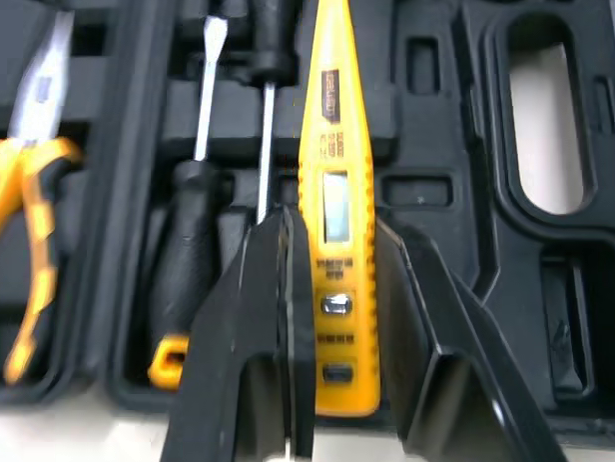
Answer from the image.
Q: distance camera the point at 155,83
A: 15.1 centimeters
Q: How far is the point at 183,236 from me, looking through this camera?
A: 13.7 centimeters
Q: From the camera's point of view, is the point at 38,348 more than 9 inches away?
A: no
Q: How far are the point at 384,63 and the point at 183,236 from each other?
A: 10.1 centimeters
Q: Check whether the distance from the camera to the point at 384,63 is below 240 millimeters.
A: yes
